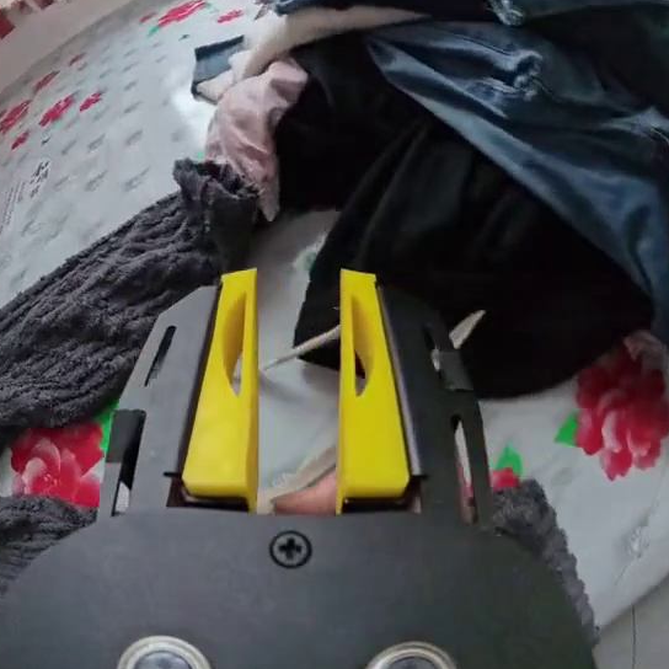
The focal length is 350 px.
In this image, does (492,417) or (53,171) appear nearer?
(492,417)

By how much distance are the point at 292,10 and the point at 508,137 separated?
0.282 meters

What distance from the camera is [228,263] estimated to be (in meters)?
0.369

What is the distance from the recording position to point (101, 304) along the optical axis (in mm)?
368

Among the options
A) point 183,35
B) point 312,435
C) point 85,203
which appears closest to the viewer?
point 312,435

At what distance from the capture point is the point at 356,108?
30.2 centimetres

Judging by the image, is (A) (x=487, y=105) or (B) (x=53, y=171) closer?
(A) (x=487, y=105)

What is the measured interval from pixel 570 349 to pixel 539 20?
27.9cm

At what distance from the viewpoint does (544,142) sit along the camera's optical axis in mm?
226

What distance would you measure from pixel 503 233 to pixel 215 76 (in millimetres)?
633

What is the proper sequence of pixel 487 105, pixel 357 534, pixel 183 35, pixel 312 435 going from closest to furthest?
pixel 357 534, pixel 487 105, pixel 312 435, pixel 183 35

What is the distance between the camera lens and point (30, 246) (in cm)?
48.1

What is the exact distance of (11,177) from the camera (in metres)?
0.593

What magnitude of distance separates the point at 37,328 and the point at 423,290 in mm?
510

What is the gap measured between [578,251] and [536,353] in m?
0.094

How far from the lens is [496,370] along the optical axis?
30.0 centimetres

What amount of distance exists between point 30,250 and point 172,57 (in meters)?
0.612

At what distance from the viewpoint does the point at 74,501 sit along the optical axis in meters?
0.320

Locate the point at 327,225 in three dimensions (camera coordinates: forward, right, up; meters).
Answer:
(0.399, -0.006, 0.129)

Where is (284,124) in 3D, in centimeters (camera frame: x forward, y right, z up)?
(32.8, -4.9, 22.6)

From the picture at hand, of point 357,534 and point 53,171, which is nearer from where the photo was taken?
point 357,534

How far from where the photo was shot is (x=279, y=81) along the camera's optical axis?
314 mm

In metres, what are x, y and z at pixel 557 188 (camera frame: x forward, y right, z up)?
(0.232, 0.183, 0.107)
